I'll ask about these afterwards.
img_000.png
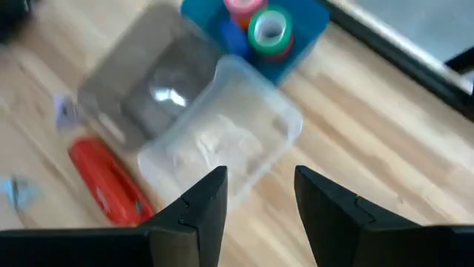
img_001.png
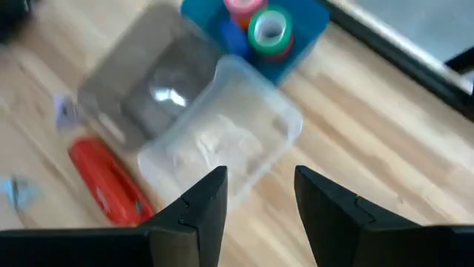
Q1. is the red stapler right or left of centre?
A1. left

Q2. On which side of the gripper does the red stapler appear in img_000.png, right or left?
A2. left

